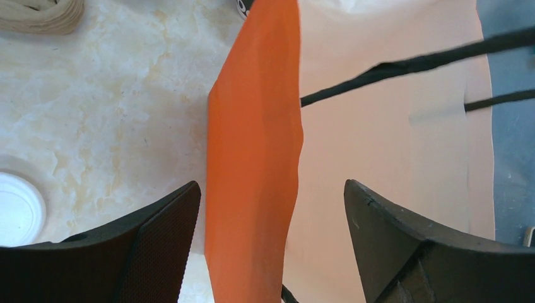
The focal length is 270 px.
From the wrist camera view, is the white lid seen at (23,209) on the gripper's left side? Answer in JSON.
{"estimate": true}
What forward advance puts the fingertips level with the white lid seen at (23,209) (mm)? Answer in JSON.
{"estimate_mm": 50}
